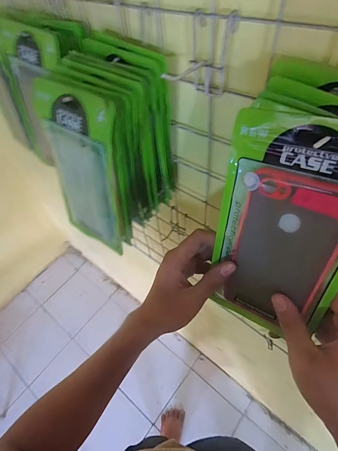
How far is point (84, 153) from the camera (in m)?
0.310
